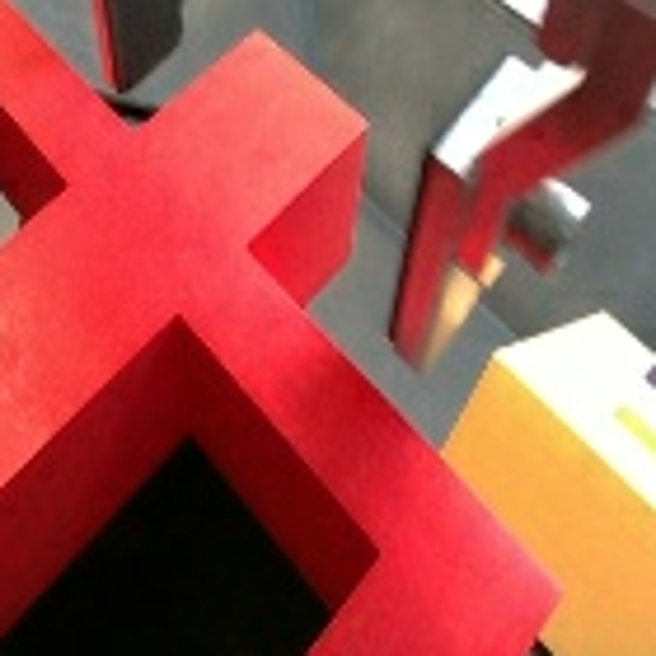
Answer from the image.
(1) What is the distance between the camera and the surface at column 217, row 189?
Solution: ~13.1 cm.
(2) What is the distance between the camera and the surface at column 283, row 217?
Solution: ~13.2 cm.
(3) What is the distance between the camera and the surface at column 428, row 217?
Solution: ~11.4 cm.
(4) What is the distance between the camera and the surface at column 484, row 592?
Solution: ~10.1 cm.
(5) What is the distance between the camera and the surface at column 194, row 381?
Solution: ~12.7 cm.
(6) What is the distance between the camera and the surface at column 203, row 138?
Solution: ~13.6 cm.
